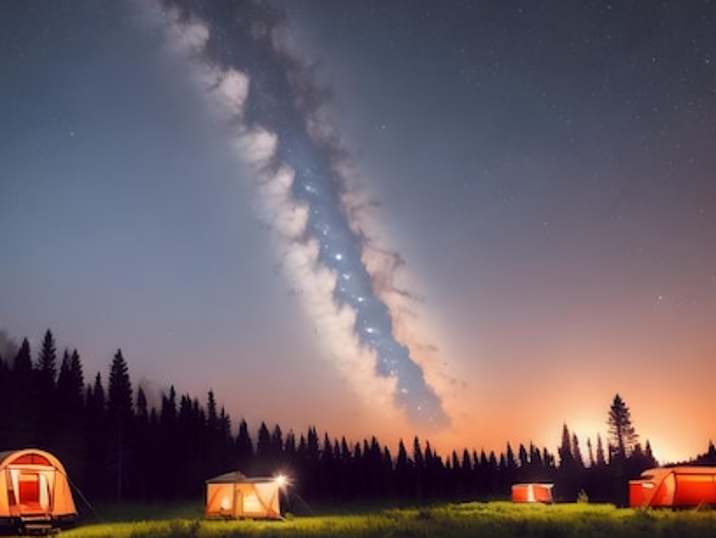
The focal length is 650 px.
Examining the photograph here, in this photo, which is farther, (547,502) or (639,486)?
(547,502)

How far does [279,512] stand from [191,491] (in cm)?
4914

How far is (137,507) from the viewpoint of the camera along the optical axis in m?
40.6

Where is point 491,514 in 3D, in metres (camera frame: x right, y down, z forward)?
(6.42, 11.79, 30.78)

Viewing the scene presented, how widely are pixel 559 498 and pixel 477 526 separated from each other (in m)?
40.4

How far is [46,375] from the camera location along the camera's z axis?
72.2m

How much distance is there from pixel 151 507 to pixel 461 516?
71.5 feet

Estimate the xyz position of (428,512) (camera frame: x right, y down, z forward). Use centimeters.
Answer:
(357, 1232, 3254)

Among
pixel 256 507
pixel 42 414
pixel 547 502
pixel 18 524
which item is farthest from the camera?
pixel 42 414

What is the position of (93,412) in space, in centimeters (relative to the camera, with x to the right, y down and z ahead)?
(-3050, 1667, 7661)

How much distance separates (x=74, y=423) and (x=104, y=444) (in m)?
3.90

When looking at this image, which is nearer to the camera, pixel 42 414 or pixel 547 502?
pixel 547 502

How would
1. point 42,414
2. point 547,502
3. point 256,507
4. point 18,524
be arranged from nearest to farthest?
point 18,524
point 256,507
point 547,502
point 42,414

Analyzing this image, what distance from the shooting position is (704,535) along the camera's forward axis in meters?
17.4

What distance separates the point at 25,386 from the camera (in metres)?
63.9

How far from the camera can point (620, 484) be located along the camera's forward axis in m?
40.7

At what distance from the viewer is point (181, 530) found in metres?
22.4

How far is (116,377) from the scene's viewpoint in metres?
76.1

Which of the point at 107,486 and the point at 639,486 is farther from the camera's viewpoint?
the point at 107,486

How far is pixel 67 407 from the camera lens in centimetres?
6963

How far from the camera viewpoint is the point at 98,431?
72095 millimetres

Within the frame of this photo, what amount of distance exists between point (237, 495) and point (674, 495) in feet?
66.4

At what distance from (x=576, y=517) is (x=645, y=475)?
723cm
